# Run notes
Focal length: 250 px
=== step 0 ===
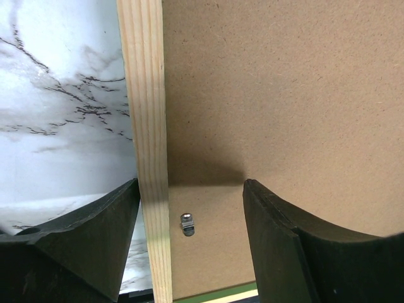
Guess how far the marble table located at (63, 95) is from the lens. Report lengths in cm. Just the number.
11.1

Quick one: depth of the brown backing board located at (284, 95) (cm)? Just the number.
13.2

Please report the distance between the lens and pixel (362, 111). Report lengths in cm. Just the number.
15.1

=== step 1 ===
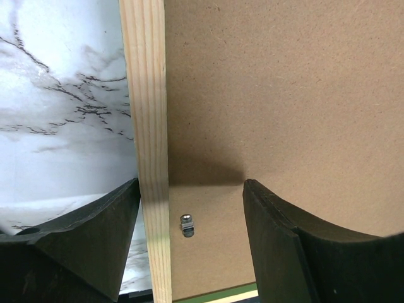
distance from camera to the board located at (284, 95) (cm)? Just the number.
13.1

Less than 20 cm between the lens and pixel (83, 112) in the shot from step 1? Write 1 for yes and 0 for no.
1

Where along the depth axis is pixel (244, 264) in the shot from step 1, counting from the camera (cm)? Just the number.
22.1

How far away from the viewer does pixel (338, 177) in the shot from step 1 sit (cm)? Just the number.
18.0

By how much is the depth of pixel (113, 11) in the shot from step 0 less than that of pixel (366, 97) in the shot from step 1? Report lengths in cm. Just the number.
4.9

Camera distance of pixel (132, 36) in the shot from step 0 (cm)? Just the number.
9.2

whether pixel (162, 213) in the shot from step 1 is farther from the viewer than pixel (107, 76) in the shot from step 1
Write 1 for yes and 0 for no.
1

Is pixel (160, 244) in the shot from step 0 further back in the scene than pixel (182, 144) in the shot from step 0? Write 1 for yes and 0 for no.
1

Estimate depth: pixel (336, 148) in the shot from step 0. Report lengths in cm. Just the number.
16.4

